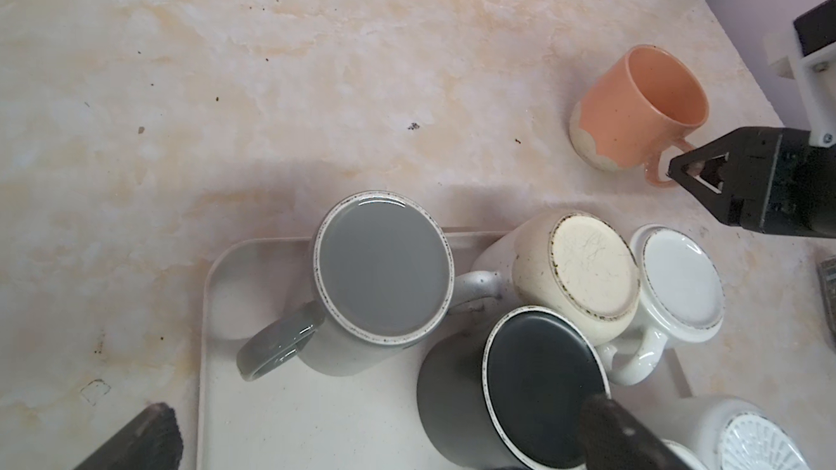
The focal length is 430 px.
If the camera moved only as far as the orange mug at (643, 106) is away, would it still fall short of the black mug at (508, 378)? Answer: no
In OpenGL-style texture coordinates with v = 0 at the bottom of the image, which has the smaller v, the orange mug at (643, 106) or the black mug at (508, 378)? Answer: the black mug
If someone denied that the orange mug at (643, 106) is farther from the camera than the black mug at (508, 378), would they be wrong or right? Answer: wrong
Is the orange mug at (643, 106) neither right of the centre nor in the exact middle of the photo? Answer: no
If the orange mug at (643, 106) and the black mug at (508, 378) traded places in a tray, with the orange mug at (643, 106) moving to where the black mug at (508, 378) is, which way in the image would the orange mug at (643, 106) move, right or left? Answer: left
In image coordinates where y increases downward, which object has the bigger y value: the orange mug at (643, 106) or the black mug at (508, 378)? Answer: the black mug
